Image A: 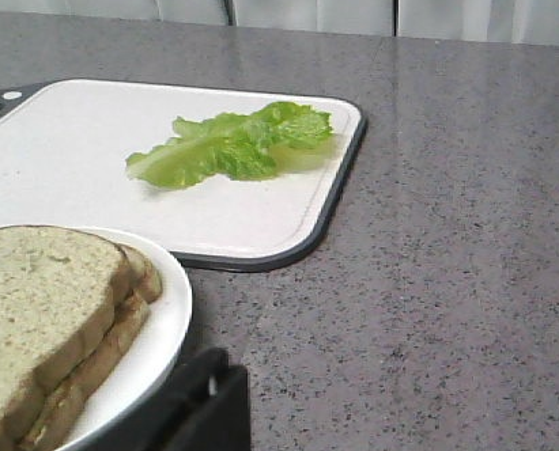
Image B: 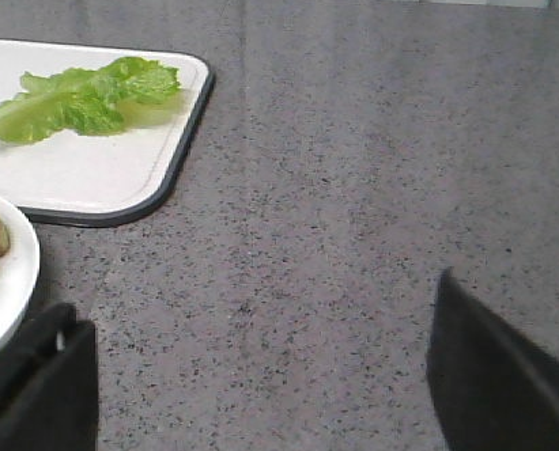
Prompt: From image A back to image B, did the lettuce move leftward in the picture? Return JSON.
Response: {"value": "yes"}

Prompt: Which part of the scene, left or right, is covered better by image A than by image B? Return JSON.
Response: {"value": "left"}

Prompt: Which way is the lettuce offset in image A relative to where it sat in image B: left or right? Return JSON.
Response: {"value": "right"}

